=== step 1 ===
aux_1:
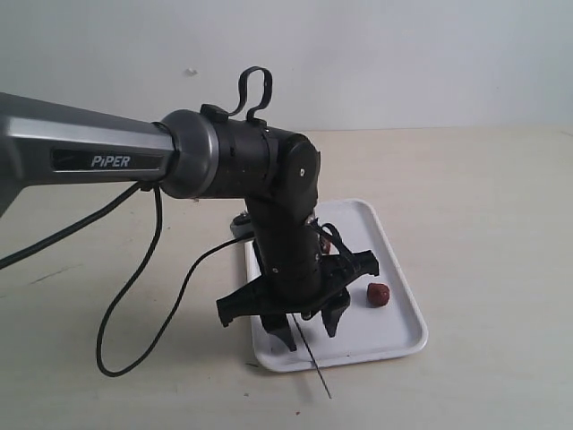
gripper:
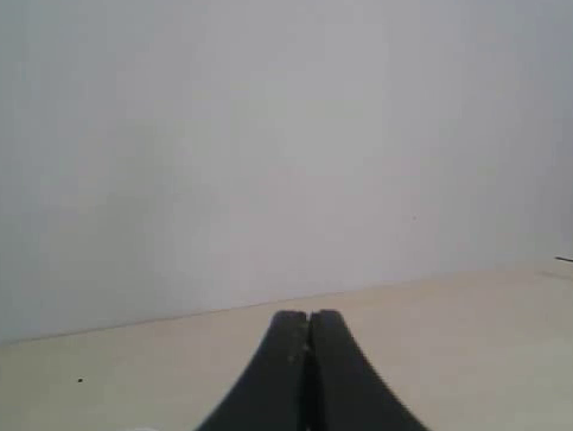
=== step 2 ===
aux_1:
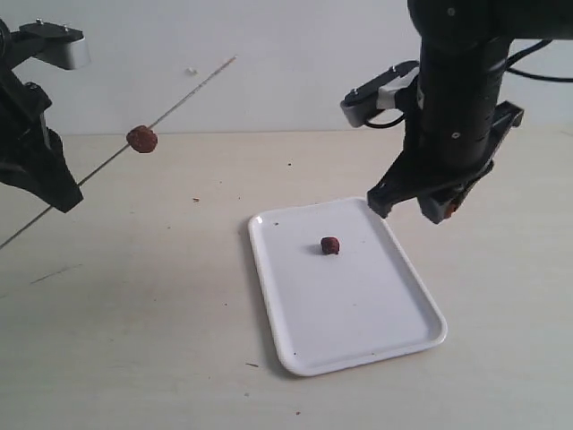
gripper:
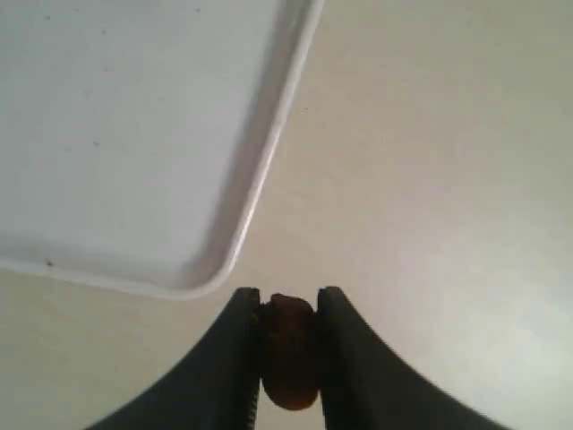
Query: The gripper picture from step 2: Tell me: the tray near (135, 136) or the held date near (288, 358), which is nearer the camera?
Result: the held date
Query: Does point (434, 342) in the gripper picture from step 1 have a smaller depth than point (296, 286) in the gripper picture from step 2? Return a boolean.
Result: false
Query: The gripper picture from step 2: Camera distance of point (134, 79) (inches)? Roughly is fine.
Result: about 9 in
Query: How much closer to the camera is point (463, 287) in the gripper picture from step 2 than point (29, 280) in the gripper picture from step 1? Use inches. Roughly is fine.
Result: 15 in
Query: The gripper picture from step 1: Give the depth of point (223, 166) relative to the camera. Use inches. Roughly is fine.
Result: about 25 in
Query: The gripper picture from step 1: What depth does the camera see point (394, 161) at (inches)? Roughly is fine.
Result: about 25 in
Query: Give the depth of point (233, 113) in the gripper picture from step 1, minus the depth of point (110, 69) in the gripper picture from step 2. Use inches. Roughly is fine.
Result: 15 in
